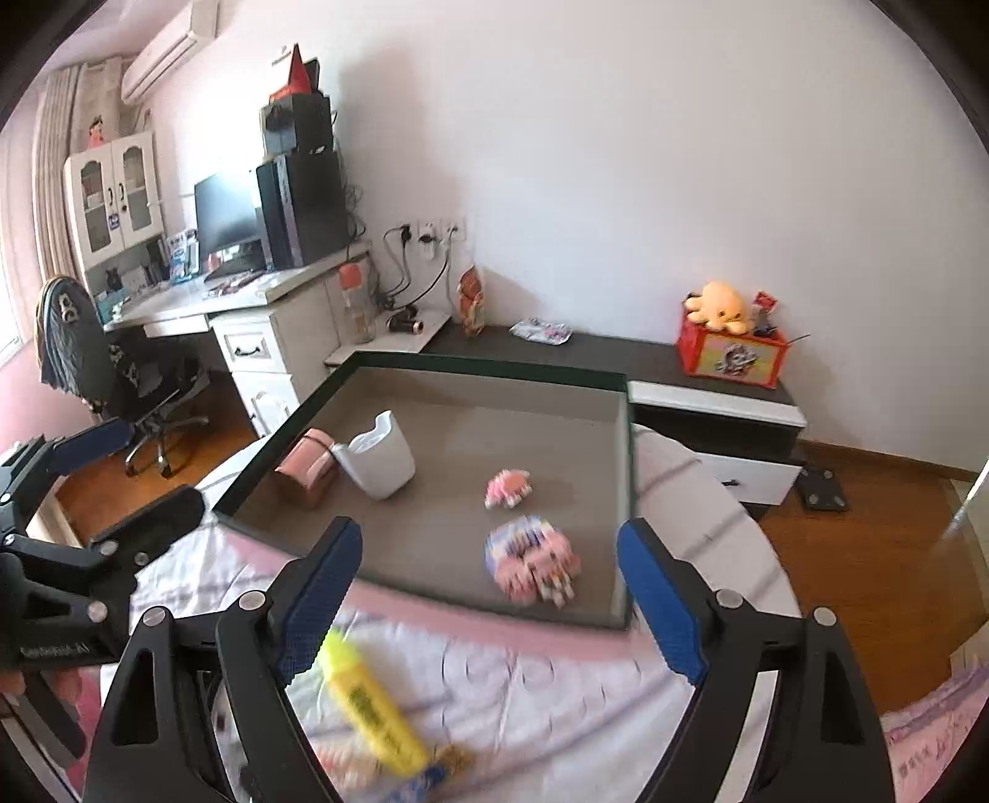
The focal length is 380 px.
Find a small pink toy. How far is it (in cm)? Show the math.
Pixel: (509, 488)
Endpoints: (486, 489), (531, 489)
Apparent size = 531 - 486 = 45 px
Actual size: about 3.3 cm
Depth = focal length * actual size / apparent size = 380 * 3.3 / 45 = 27.9 cm
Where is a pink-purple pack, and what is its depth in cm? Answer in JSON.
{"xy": [535, 556], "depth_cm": 22.2}
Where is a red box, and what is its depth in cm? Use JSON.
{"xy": [730, 356], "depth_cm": 94.1}
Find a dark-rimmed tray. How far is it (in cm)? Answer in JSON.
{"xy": [495, 368], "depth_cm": 35.9}
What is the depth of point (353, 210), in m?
1.176
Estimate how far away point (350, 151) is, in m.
1.034
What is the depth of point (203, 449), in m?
1.469
